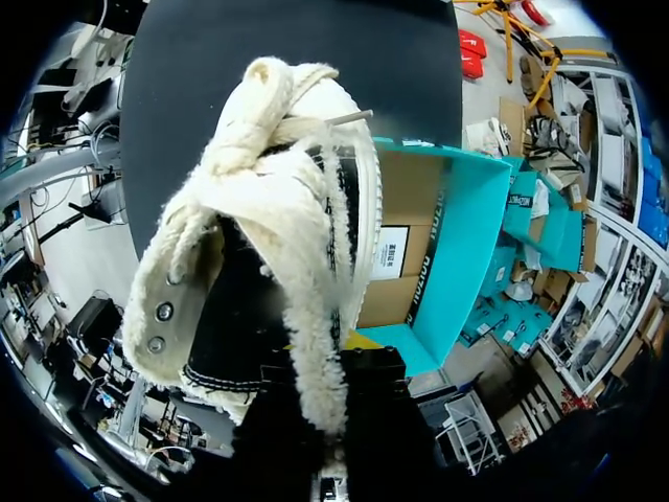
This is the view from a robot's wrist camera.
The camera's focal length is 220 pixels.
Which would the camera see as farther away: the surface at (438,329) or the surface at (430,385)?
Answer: surface at (430,385)
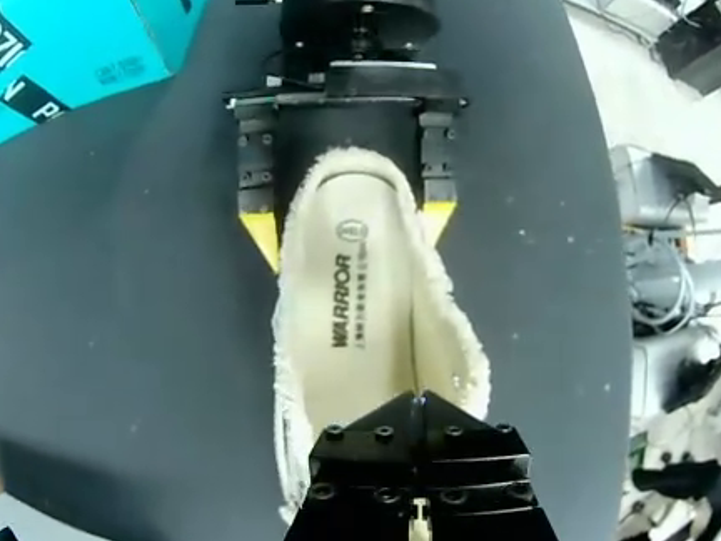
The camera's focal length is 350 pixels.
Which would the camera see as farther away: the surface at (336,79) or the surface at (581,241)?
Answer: surface at (581,241)
